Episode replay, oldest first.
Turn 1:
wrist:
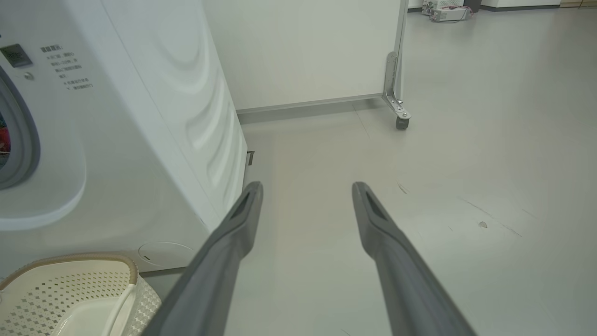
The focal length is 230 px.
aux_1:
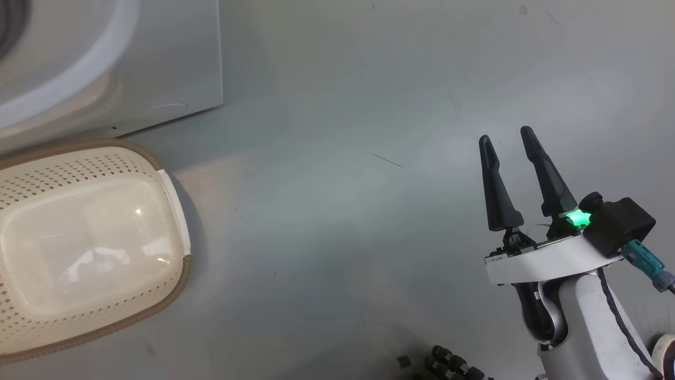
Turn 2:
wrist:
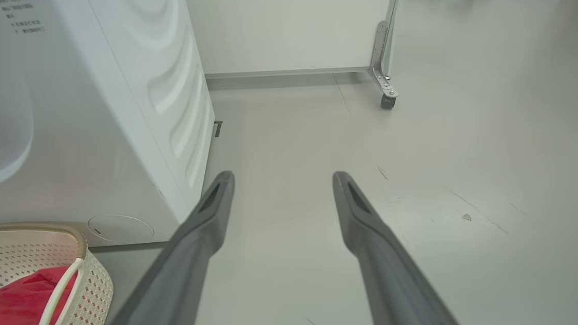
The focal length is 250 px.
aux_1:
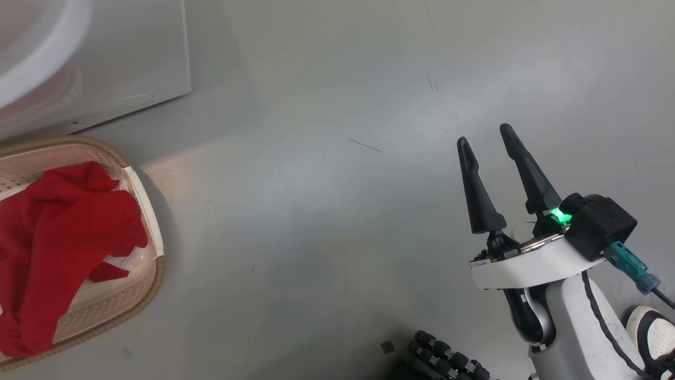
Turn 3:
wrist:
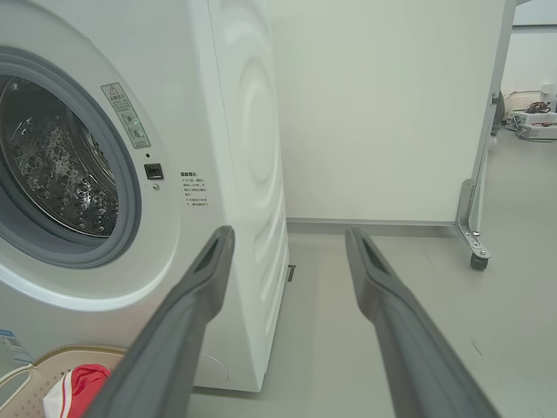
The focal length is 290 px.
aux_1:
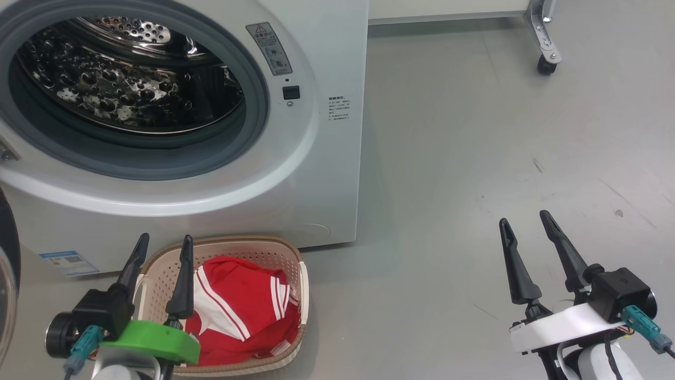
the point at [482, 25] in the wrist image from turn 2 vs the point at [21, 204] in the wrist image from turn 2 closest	the point at [21, 204] in the wrist image from turn 2
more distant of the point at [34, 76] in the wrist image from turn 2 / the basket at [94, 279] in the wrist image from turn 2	the basket at [94, 279] in the wrist image from turn 2
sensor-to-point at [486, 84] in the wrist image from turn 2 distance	37.3 inches
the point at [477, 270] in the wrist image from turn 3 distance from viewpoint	31.4 inches
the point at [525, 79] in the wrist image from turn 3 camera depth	115.3 inches
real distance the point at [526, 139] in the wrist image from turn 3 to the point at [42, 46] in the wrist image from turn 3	123.1 inches
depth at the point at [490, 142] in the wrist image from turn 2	27.8 inches
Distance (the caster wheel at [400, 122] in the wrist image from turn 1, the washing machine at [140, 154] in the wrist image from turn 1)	29.9 inches
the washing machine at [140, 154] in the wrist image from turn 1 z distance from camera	11.2 inches
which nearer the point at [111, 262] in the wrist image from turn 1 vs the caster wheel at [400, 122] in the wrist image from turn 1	the point at [111, 262] in the wrist image from turn 1
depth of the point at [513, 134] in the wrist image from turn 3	98.6 inches
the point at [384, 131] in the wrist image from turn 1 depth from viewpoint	31.9 inches
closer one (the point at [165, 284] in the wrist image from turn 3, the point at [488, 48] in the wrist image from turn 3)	the point at [165, 284] in the wrist image from turn 3
